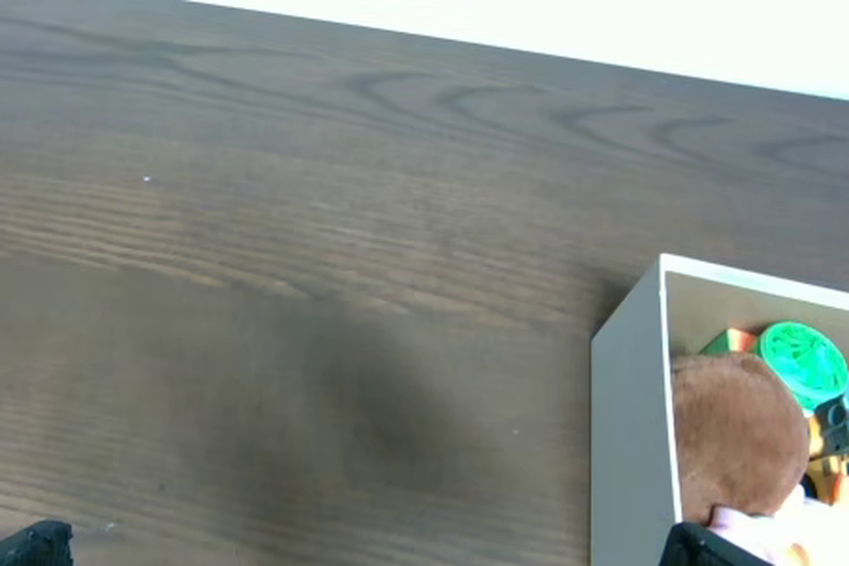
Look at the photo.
What lateral offset do the fingertips have to make up to be aligned with the brown furry toy, in mm?
right 195
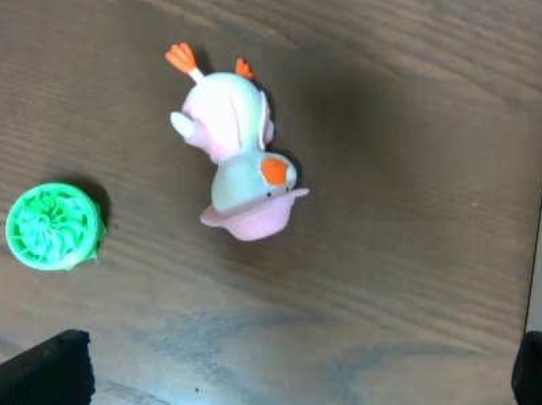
What lateral offset do the fingertips have to make up to be aligned with the pink duck toy located at (221,123), in mm?
left 43
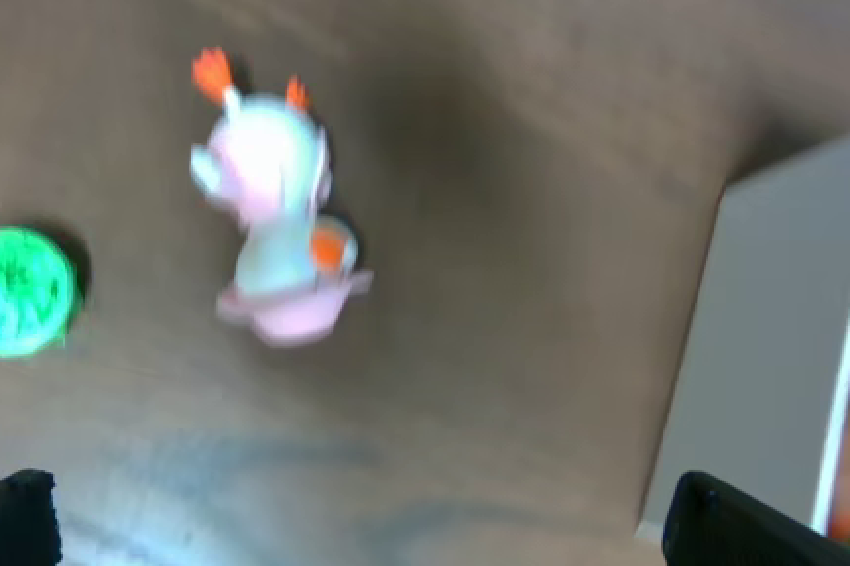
What lateral offset do the fingertips have to make up to be aligned with the pink duck toy located at (258,169), in mm?
left 39
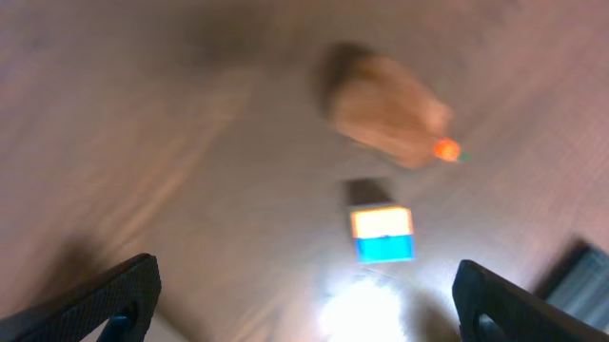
What lateral offset do the fingertips have to make up to be aligned with the brown furry toy, in mm?
right 74
